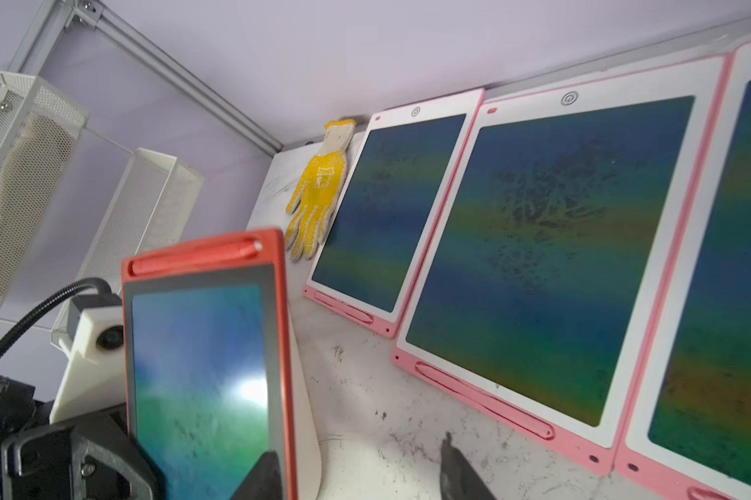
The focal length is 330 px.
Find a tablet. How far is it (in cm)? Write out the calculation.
Location: (369, 257)
Edges: (347, 317), (426, 101)
Apparent size = √((426 - 347)² + (317 - 101)²) = 230 px
True size ≈ 28.9 cm
Depth = focal length · true size / apparent size = 330 · 28.9 / 230 = 41.5 cm
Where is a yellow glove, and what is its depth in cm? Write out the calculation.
Location: (321, 180)
Edges: (295, 261), (336, 121)
Apparent size = √((336 - 295)² + (261 - 121)²) = 146 px
True size ≈ 23.8 cm
Depth = focal length · true size / apparent size = 330 · 23.8 / 146 = 53.8 cm
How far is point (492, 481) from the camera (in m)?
0.250
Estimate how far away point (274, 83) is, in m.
0.578
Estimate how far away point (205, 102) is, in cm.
68.0
